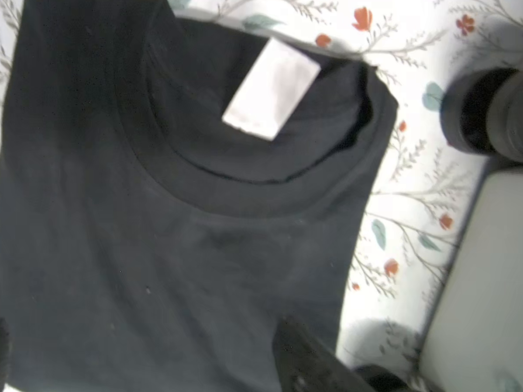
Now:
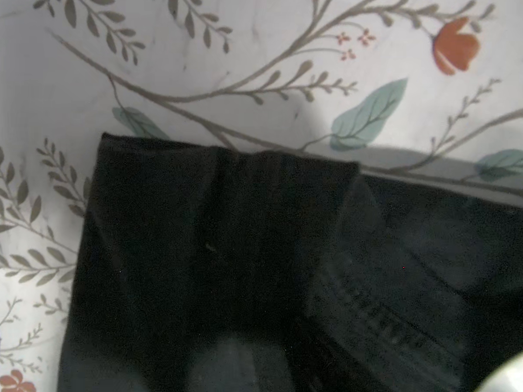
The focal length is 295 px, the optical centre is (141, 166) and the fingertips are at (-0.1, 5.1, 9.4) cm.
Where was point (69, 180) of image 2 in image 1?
[15, 17]
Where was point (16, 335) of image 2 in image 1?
out of view
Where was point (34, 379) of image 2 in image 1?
out of view
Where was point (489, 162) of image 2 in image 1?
[249, 20]
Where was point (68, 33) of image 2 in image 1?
out of view
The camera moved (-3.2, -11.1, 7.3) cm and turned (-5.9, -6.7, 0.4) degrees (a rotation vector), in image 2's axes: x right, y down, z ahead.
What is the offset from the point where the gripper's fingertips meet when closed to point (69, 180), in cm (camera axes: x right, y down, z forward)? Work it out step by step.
Same point in image 1: (15, 17)
Lens distortion: small, but non-square pixels can throw off triangulation
Estimated depth ≈ 11.0 cm
Right of the camera = (x − centre x) × depth ÷ focal length = (69 − 141) × 11.0 ÷ 295 = -2.7 cm
Down from the camera = (y − centre y) × depth ÷ focal length = (180 − 166) × 11.0 ÷ 295 = 0.5 cm
Offset = (right, down, depth) − fingertips = (-2.7, 0.5, 11.0) − (-0.1, 5.1, 9.4) = (-2.6, -4.6, 1.6) cm
Between the fingers? no
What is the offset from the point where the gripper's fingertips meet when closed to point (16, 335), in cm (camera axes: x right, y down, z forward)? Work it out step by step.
Same point in image 1: out of view, so can't triangulate
Estimated depth ≈ 12.0 cm
Right of the camera ≈ -5.1 cm
Down from the camera ≈ 6.5 cm
Offset = (right, down, depth) − fingertips = (-5.1, 6.5, 12.0) − (-0.1, 5.1, 9.4) = (-5.0, 1.4, 2.6) cm
Between the fingers? no
